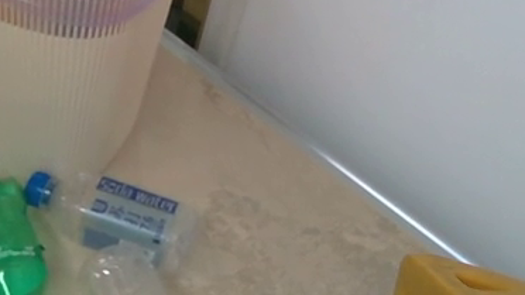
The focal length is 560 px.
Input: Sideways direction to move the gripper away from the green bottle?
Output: right
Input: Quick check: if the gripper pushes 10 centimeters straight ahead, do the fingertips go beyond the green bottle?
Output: No.
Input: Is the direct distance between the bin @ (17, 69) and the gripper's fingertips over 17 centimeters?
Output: Yes.
